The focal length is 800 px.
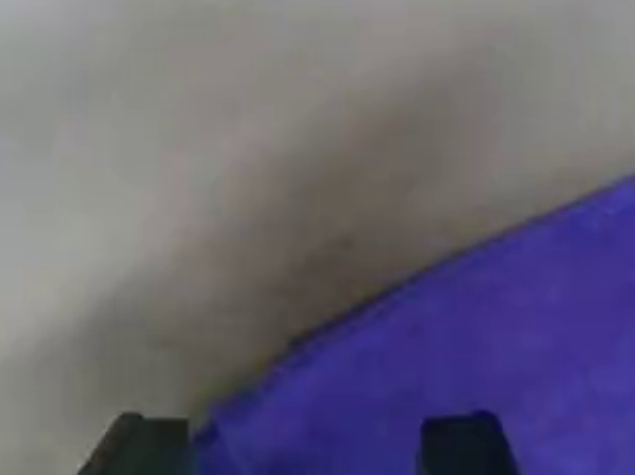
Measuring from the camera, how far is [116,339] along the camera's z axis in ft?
0.658

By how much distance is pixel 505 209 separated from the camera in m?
0.199

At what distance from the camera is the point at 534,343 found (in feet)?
0.673

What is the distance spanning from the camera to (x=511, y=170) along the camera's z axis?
196mm

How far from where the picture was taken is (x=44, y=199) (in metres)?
0.190

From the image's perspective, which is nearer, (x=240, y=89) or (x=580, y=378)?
(x=240, y=89)

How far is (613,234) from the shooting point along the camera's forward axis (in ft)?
0.654

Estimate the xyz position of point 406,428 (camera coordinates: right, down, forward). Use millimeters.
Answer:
(23, 49, 207)

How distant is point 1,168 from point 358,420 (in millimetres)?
106

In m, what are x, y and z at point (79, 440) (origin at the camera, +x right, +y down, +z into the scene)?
(-0.060, 0.051, 0.207)

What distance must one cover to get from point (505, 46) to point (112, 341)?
0.120 metres

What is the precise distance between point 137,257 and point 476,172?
0.278ft

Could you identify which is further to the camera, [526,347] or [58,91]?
[526,347]

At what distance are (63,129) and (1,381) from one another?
6.5cm

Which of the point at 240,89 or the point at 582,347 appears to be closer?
the point at 240,89

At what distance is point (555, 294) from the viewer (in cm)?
20.2

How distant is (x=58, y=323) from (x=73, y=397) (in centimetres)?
2.0

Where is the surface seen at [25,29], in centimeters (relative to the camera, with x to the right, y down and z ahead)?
(-6.5, -4.6, 17.9)

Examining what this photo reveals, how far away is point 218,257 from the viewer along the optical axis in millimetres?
197

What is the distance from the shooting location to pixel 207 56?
18.3 cm

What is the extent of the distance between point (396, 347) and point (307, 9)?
86mm
